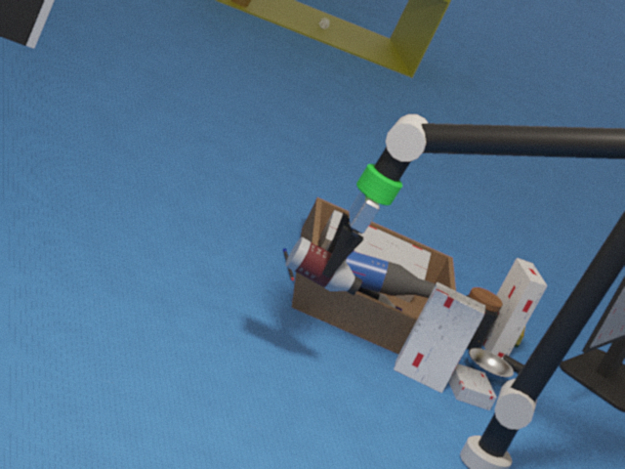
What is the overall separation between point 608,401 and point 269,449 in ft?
3.286

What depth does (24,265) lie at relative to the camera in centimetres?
281.8

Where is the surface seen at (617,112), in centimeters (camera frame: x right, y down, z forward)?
(99.6, -39.7, 573.1)

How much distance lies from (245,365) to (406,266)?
0.612 meters

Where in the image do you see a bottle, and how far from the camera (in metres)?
(314, 267), 2.839 metres

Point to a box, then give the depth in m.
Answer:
[472, 387], 3.101 m

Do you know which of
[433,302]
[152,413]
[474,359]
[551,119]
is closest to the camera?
[152,413]

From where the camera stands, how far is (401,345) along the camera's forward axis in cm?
315.7

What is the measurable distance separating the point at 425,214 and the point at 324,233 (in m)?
0.600

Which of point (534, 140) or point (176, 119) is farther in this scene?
point (176, 119)

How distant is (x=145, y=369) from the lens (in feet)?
8.795

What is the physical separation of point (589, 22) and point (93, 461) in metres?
4.918

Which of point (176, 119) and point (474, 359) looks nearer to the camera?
point (474, 359)

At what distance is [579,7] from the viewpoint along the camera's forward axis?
23.526 feet

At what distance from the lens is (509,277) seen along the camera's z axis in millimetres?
3374

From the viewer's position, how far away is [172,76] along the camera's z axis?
401.5 cm

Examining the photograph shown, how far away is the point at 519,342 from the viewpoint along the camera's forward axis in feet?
11.305

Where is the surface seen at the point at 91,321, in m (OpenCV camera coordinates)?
(-0.346, 0.137, 2.744)

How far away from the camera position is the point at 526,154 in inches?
107.89
